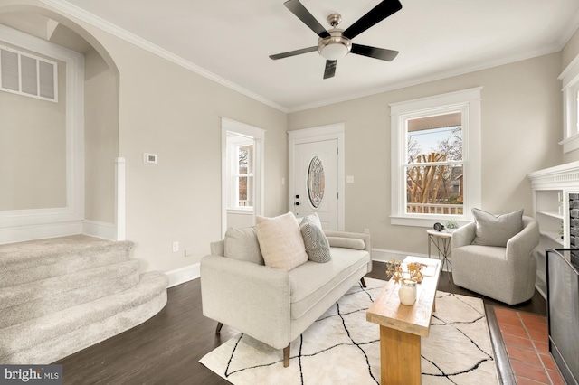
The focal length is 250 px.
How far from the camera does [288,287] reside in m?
1.62

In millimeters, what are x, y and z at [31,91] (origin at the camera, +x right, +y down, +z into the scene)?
(-2842, -1110, 2793)

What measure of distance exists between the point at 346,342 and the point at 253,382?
2.52ft

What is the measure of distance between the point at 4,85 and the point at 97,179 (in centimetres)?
122

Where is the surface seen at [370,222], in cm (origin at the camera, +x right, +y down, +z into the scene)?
(136, 51, 427)

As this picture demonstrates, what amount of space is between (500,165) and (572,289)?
8.96 feet

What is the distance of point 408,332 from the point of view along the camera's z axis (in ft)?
4.51

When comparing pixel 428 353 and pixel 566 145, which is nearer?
pixel 428 353

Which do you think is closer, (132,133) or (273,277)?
(273,277)

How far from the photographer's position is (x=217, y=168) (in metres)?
3.77

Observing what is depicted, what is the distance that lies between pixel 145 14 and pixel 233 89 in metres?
1.67

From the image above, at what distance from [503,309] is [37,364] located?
12.5 feet

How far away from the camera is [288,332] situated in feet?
5.36

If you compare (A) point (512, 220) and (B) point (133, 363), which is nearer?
(B) point (133, 363)

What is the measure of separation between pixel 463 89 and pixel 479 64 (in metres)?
0.33

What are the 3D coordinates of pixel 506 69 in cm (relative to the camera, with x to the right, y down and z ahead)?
(280, -160, 328)

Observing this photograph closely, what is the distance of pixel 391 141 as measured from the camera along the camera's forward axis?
4.06 m

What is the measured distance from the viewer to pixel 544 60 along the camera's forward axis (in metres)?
3.07

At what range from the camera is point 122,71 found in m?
2.71

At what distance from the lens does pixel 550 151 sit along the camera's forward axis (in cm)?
304

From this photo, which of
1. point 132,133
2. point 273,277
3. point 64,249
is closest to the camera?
point 273,277

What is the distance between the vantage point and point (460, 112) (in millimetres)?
3633

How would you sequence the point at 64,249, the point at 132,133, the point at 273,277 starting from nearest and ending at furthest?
1. the point at 273,277
2. the point at 64,249
3. the point at 132,133
